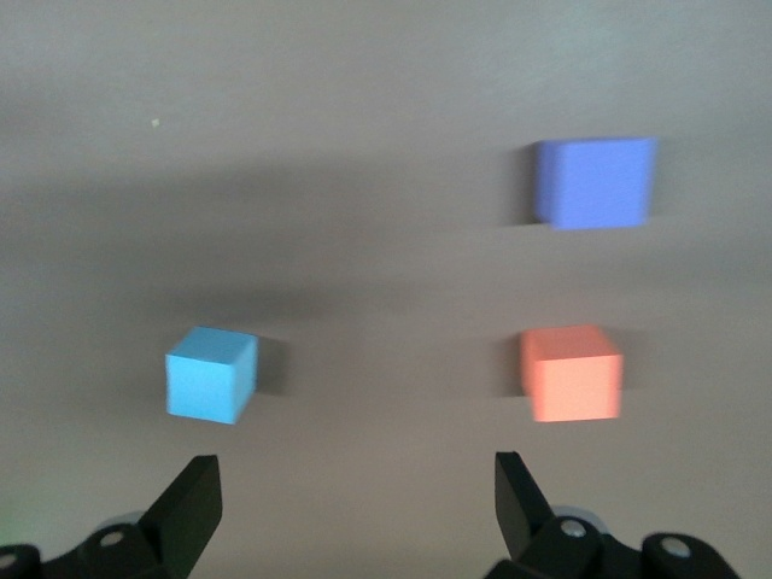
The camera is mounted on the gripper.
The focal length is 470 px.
The purple block at (596, 182) would fall on which page of a book spread, left or right, if the image is printed mirrored? left
If a laser pointer held at the orange block at (573, 373) put its dot on the blue block at (212, 375), in which direction across the image was it shining, left or right? left
Suppose someone mistakenly exchanged the positions of the blue block at (212, 375) and the purple block at (596, 182). Would the purple block at (596, 182) end up on the left or right of the blue block at (212, 375) from this camera's view? left
